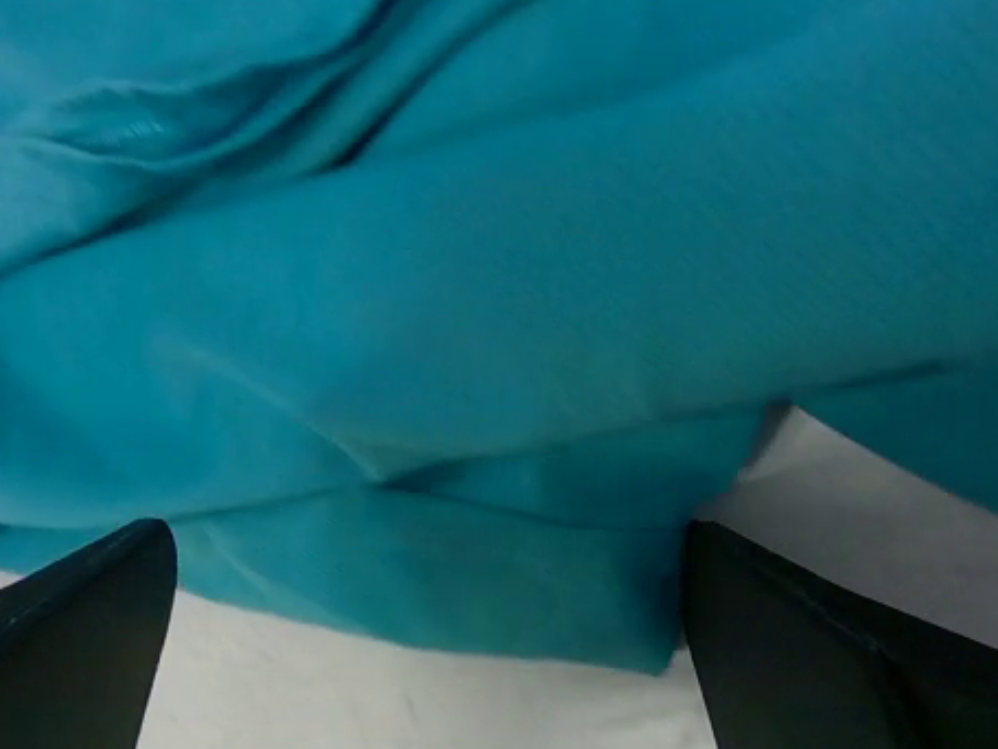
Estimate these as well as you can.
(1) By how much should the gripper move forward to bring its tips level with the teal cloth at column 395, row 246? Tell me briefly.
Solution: 3.9 cm.
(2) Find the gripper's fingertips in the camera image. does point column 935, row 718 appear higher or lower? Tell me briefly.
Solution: In the camera image, point column 935, row 718 appears lower than the gripper's fingertips.
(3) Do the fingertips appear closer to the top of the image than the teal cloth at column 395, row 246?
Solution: No.
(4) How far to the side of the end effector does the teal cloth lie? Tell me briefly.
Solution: 0.3 cm to the left, approximately.
